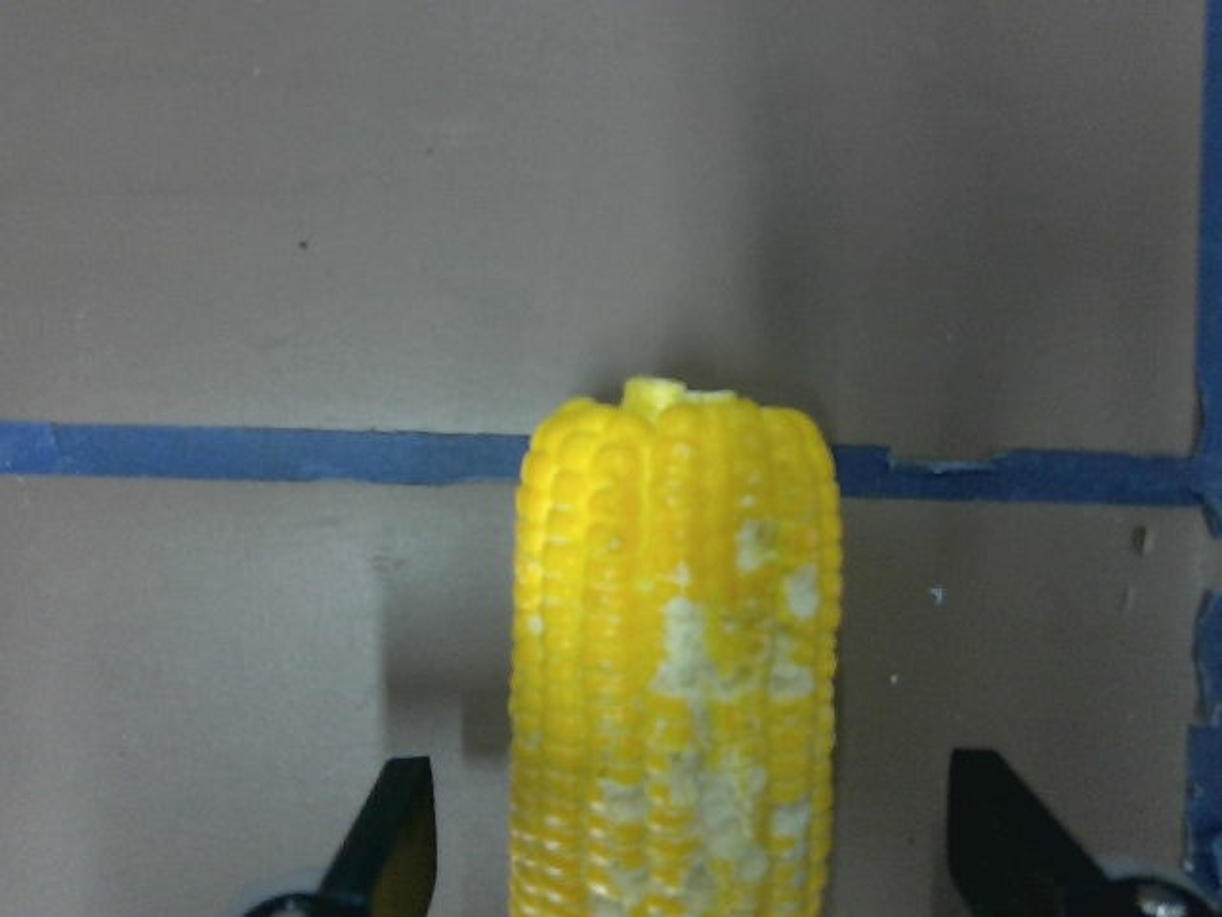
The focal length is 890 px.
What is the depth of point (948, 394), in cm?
16.5
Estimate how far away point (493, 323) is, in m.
0.166
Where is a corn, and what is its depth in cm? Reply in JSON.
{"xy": [676, 577], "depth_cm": 12.5}
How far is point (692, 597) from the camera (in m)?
0.125
